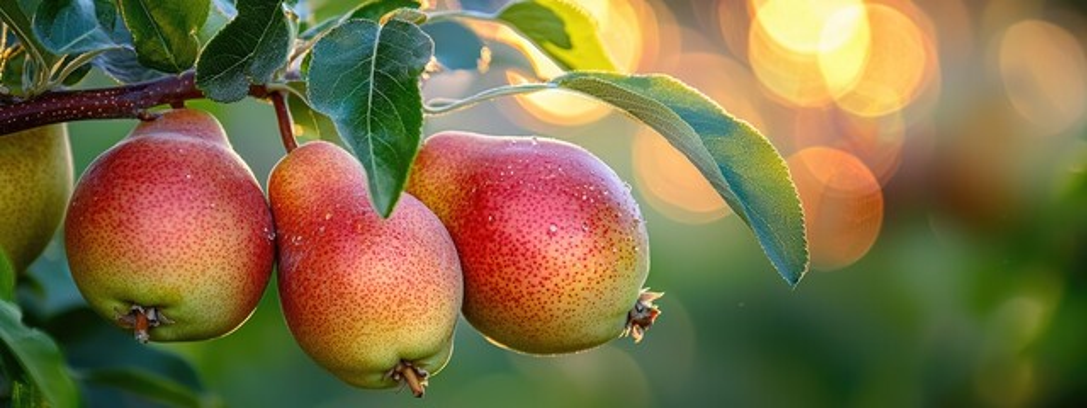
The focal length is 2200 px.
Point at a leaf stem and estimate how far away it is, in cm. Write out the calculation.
Location: (483, 97)
Endpoints: (423, 109), (557, 85)
Apparent size = sqrt((557 - 423)**2 + (109 - 85)**2) = 136 px
Real size ~ 4.9 cm
Depth = focal length * real size / apparent size = 2200 * 4.9 / 136 = 79.3 cm
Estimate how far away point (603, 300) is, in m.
0.75
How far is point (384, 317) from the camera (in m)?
0.72
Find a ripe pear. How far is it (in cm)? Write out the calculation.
Location: (360, 274)
Endpoints: (292, 152), (422, 393)
Apparent size = sqrt((422 - 292)**2 + (393 - 152)**2) = 274 px
Real size ~ 9.0 cm
Depth = focal length * real size / apparent size = 2200 * 9.0 / 274 = 72.3 cm
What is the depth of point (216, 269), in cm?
72.2
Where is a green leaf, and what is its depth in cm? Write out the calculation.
Location: (715, 155)
Endpoints: (569, 73), (807, 250)
Apparent size = sqrt((807 - 569)**2 + (250 - 73)**2) = 297 px
Real size ~ 9.9 cm
Depth = focal length * real size / apparent size = 2200 * 9.9 / 297 = 73.3 cm
